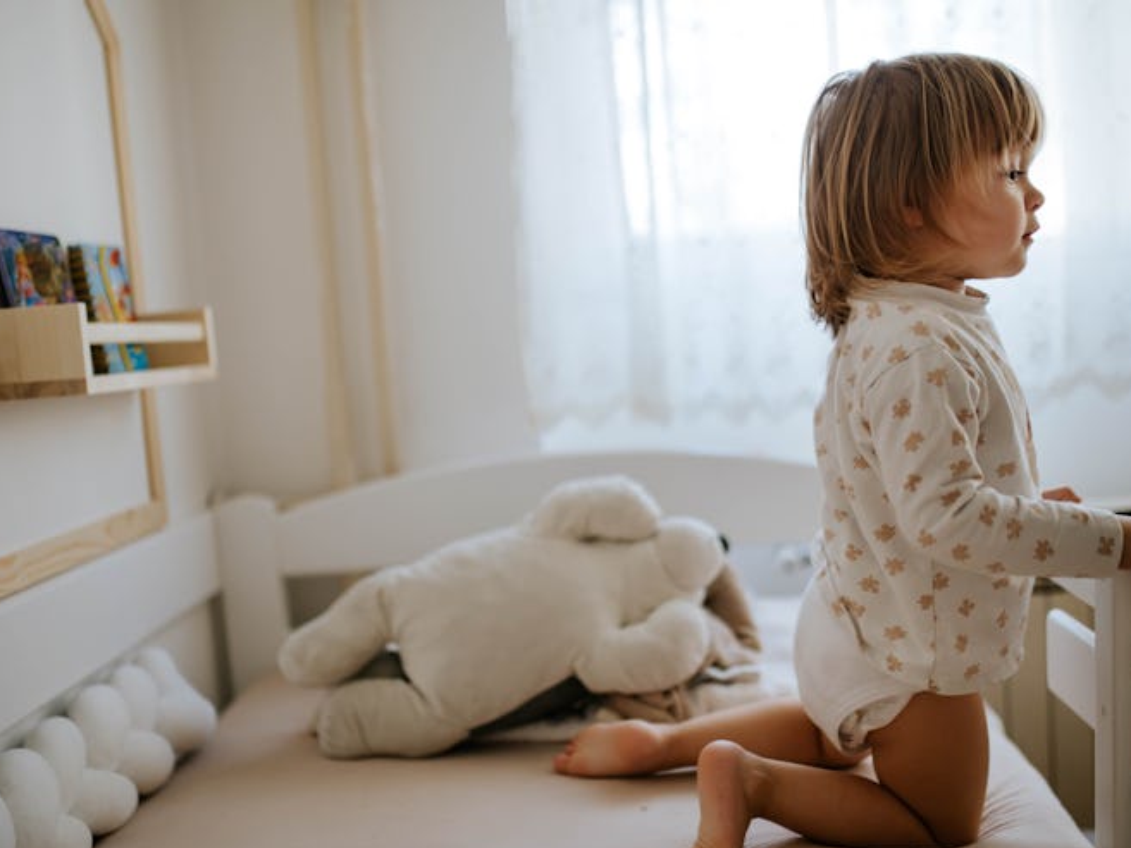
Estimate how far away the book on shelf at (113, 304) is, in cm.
165.0
